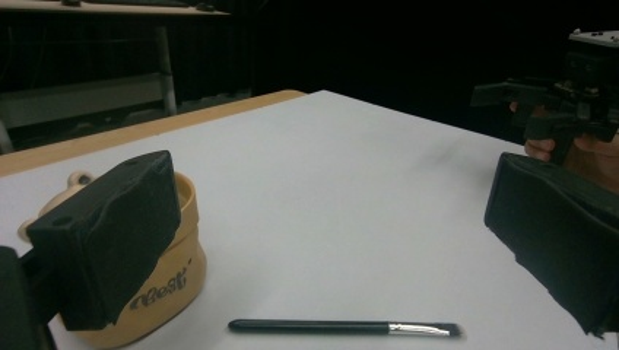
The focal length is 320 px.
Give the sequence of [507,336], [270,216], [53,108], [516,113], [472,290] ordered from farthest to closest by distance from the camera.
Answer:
[53,108]
[516,113]
[270,216]
[472,290]
[507,336]

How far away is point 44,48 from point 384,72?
5.227 ft

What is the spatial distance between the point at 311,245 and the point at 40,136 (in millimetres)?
2102

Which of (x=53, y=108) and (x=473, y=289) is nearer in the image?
(x=473, y=289)

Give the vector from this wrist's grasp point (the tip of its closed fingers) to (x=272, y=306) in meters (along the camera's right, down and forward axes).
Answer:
(-0.035, 0.088, 0.103)

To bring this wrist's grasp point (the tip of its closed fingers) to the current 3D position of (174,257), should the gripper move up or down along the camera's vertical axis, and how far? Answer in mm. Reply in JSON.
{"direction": "down", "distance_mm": 45}

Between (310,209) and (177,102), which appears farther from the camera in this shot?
(177,102)

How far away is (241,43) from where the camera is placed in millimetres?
2584

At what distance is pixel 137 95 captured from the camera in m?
1.730

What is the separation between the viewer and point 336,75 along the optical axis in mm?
1195

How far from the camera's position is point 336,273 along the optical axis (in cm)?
24.7

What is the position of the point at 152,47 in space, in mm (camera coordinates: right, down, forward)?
(-929, -757, 1863)

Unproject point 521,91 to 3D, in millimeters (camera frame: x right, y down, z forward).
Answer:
(248, -98, 367)

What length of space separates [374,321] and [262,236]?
11.6cm

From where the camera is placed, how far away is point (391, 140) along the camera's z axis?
0.505m

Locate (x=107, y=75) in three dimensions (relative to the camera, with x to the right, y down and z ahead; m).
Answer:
(-1.118, -0.554, 1.738)

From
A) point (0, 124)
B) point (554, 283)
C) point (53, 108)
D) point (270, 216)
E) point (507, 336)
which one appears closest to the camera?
point (554, 283)

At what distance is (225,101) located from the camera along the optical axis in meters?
2.665

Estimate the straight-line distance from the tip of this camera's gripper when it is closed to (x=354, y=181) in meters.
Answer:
0.270

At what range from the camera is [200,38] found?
2281 millimetres

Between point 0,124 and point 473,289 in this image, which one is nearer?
point 473,289

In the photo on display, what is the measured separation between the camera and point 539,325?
0.724ft

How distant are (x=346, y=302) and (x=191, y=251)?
0.112 metres

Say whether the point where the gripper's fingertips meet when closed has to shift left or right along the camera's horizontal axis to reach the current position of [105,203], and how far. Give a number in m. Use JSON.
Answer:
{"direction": "left", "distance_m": 0.049}

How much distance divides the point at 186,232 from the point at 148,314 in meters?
0.051

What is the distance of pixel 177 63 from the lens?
2222 millimetres

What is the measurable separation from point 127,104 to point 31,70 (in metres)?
0.412
